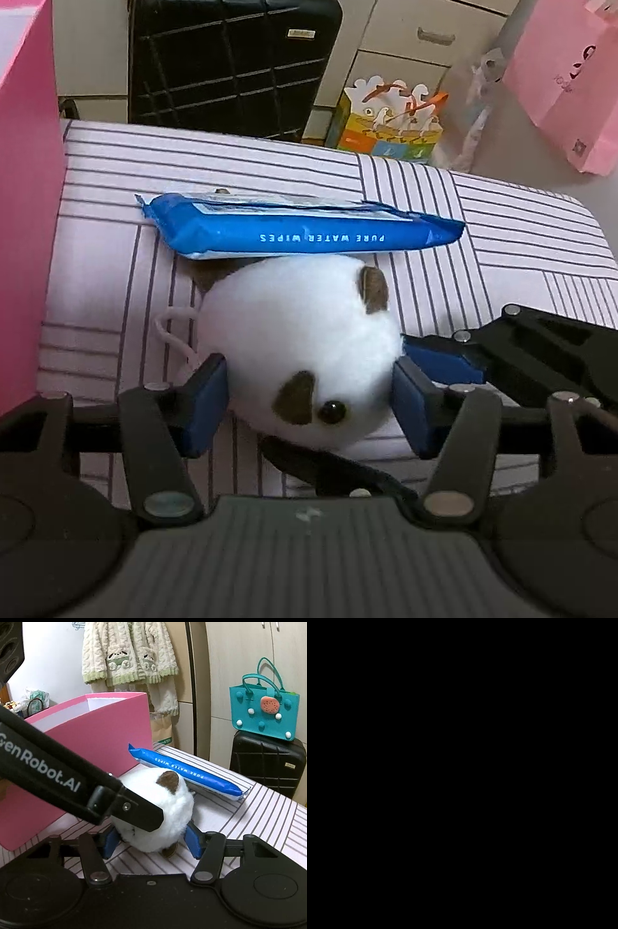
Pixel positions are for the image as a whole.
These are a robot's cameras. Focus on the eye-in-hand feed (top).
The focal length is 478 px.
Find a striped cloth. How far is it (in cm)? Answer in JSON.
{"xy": [489, 219], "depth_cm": 31.4}
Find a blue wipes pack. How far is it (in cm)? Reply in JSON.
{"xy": [299, 228], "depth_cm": 17.2}
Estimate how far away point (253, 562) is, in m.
0.047
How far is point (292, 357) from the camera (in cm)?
14.5
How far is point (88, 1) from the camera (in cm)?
80.8
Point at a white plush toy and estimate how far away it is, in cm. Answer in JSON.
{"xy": [305, 344], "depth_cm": 14.5}
